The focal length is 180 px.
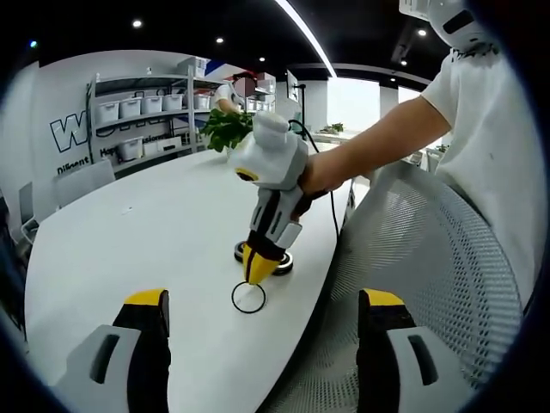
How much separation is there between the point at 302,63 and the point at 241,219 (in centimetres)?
564.3

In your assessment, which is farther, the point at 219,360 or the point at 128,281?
the point at 128,281

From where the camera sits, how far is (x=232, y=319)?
197mm

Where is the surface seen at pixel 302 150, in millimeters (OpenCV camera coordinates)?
(35, -66, 192)

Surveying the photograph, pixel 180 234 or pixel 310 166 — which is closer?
pixel 310 166

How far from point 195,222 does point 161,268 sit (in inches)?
6.13

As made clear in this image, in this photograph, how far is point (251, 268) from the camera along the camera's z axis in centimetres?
21.7

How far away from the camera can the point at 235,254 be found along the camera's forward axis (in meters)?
0.292

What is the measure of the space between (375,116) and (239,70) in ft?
13.037

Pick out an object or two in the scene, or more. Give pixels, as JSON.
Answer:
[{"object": "white short-sleeved shirt", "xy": [481, 129]}, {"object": "white headset", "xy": [460, 21]}]

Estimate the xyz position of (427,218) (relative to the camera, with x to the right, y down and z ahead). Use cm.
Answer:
(19.3, 1.0, 16.3)

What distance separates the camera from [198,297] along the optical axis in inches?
8.79

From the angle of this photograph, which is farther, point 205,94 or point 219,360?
point 205,94

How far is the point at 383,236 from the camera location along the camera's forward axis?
233 mm

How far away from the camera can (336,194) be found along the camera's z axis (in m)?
0.541

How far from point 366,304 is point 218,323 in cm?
18.3

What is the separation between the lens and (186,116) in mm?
2484

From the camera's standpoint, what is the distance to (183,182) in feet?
2.178
